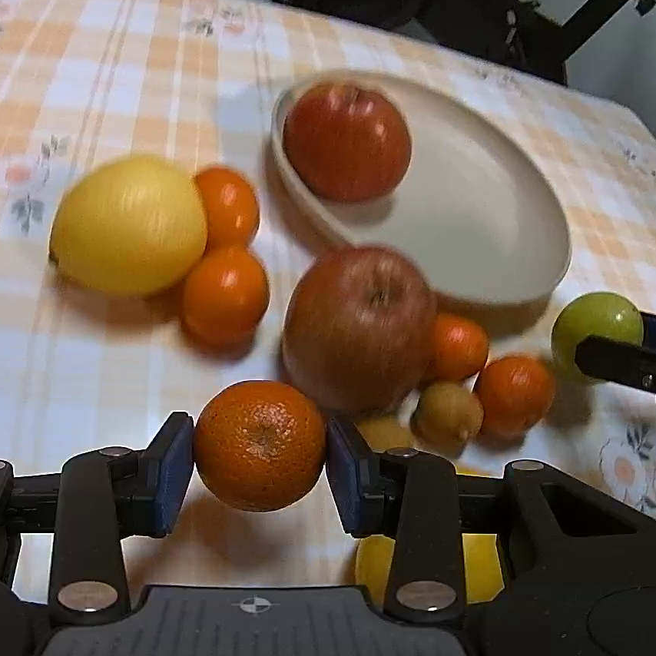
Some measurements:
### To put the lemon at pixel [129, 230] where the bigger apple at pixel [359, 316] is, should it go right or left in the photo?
Right.

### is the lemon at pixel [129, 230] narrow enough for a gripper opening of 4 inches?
Yes.

